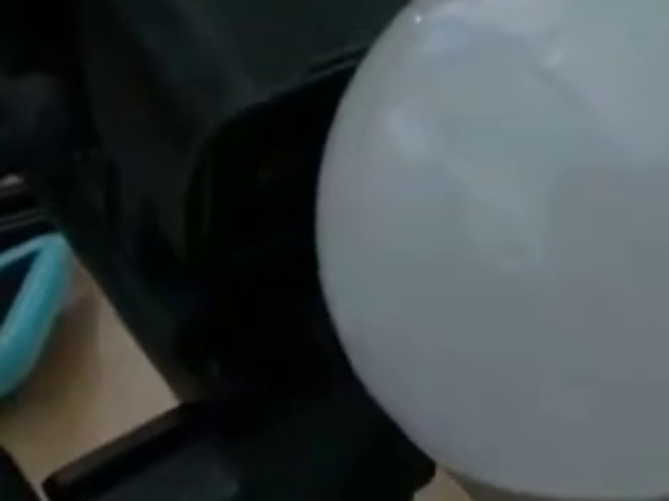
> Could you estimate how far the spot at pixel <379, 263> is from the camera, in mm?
73
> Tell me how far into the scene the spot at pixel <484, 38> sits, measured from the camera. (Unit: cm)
7.0
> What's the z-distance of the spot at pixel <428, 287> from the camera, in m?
0.070
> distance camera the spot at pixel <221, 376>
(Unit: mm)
141
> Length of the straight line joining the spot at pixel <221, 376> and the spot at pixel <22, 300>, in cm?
23.6
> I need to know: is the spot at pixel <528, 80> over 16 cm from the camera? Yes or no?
no
